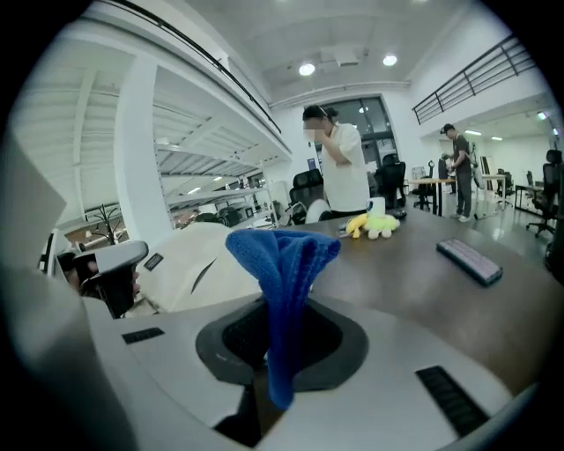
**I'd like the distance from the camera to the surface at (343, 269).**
0.27 m

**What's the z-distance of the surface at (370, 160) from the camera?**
4.56 m

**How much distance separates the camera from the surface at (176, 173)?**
1.28 m

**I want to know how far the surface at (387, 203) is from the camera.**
1.67 m

